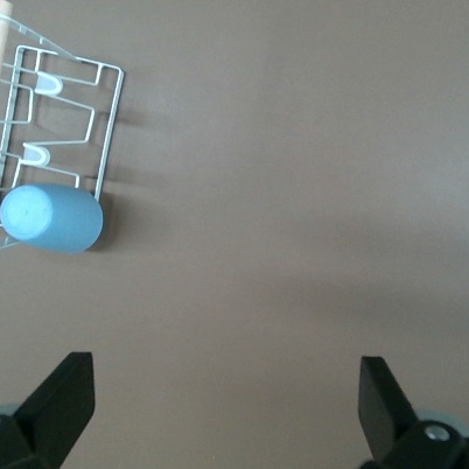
[request] For a straight-on approach to the cup located at (x=54, y=219), what lateral and vertical repositioning does the gripper need first? (Unit: inches)
Not visible? Then just say n/a.
[reply] left by 7.3, up by 1.1
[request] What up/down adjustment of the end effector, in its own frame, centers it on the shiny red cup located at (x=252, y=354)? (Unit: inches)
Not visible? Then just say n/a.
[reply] n/a
